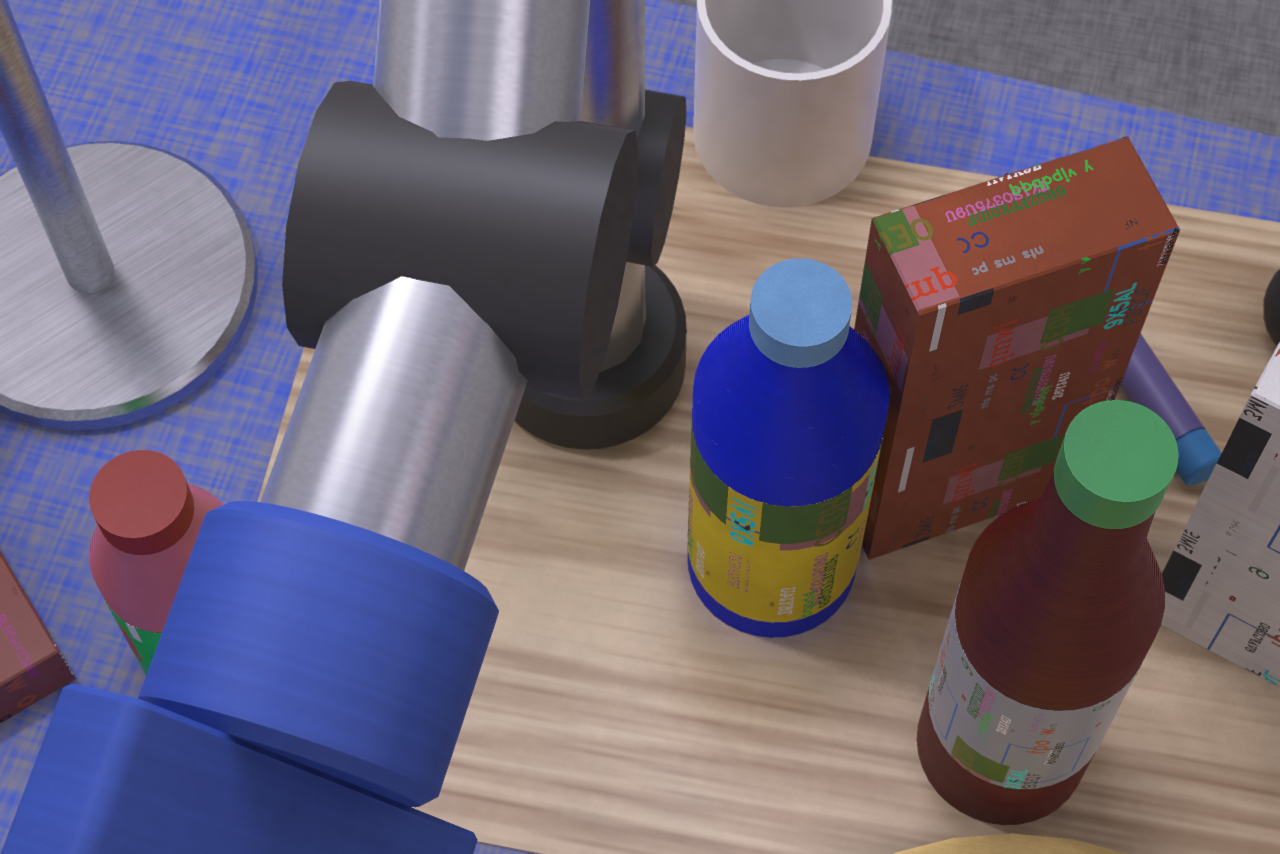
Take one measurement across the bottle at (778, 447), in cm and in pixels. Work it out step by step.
Real span ≈ 6.0 cm
Opposite edges: (691, 443), (879, 452)
Span in pixels = √((879 - 691)² + (452 - 443)²) = 188 px
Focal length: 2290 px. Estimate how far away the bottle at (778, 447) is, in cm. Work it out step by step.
Distance = focal length × real span / span in pixels = 2290 × 6.0 / 188 = 73.1 cm
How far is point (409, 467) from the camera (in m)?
0.446
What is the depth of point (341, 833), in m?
0.446
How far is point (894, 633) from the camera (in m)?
0.828
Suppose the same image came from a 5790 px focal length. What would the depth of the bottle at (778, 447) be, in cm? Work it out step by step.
Distance = focal length × real span / span in pixels = 5790 × 6.0 / 188 = 184.8 cm
